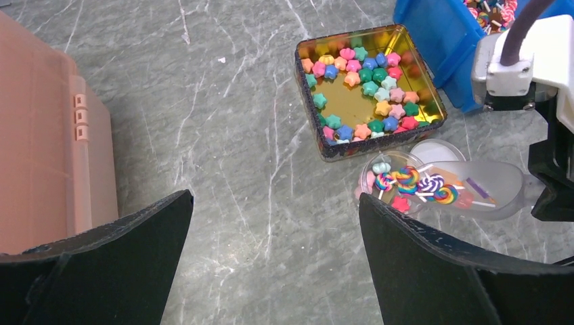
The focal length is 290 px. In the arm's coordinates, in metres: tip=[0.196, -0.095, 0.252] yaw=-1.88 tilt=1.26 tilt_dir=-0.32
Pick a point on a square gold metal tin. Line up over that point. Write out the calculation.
Square gold metal tin: pixel (385, 40)
Where the gripper would land: (274, 245)
Error right in the image ≈ 0.166 m
Error up in the image ≈ 0.312 m
Image right, in the arm's axes = (cos(yaw), sin(yaw)) = (cos(-1.88), sin(-1.88)) = (-0.304, -0.953)
Image up, in the arm's axes = (-sin(yaw), cos(yaw)) = (0.953, -0.304)
Move = error right * image right + error up * image up = 0.166 * (-0.304, -0.953) + 0.312 * (0.953, -0.304) = (0.247, -0.253) m
Target = tip + move = (0.196, -0.095) + (0.247, -0.253) = (0.443, -0.348) m
Distance to move = sqrt(0.247^2 + (-0.253)^2) = 0.354 m
Lined up before the move (within 0.02 m)? 0.354 >= 0.02, so no
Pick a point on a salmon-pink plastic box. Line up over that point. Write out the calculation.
Salmon-pink plastic box: pixel (58, 199)
Where the gripper would land: (274, 245)
Error right in the image ≈ -0.200 m
Error up in the image ≈ 0.025 m
Image right, in the arm's axes = (cos(yaw), sin(yaw)) = (cos(-1.88), sin(-1.88)) = (-0.304, -0.953)
Image up, in the arm's axes = (-sin(yaw), cos(yaw)) = (0.953, -0.304)
Move = error right * image right + error up * image up = -0.200 * (-0.304, -0.953) + 0.025 * (0.953, -0.304) = (0.085, 0.183) m
Target = tip + move = (0.196, -0.095) + (0.085, 0.183) = (0.281, 0.088) m
Distance to move = sqrt(0.085^2 + 0.183^2) = 0.202 m
Lined up before the move (within 0.02 m)? 0.202 >= 0.02, so no
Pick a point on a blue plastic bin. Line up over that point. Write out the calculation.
Blue plastic bin: pixel (445, 30)
Where the gripper would land: (274, 245)
Error right in the image ≈ 0.231 m
Error up in the image ≈ 0.284 m
Image right, in the arm's axes = (cos(yaw), sin(yaw)) = (cos(-1.88), sin(-1.88)) = (-0.304, -0.953)
Image up, in the arm's axes = (-sin(yaw), cos(yaw)) = (0.953, -0.304)
Move = error right * image right + error up * image up = 0.231 * (-0.304, -0.953) + 0.284 * (0.953, -0.304) = (0.200, -0.306) m
Target = tip + move = (0.196, -0.095) + (0.200, -0.306) = (0.396, -0.401) m
Distance to move = sqrt(0.200^2 + (-0.306)^2) = 0.366 m
Lined up before the move (within 0.02 m)? 0.366 >= 0.02, so no
